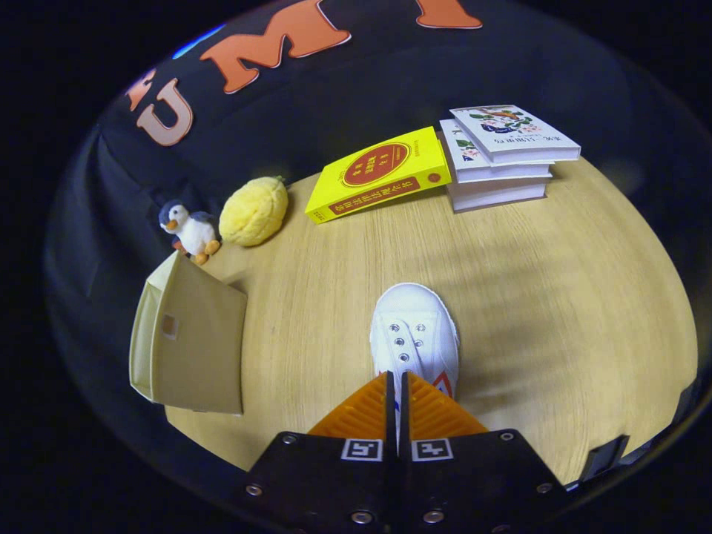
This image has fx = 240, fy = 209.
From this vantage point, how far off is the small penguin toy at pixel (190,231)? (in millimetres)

roughly 569 millimetres

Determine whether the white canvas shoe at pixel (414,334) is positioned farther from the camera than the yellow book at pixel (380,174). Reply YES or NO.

NO

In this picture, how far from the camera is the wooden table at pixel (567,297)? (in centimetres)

roughly 19 centimetres

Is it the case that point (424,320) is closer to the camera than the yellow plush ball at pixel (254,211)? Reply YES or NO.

YES

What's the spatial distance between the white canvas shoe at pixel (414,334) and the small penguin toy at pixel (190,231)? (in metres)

roughly 0.67 metres

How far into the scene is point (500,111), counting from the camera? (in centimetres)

roughly 32 centimetres

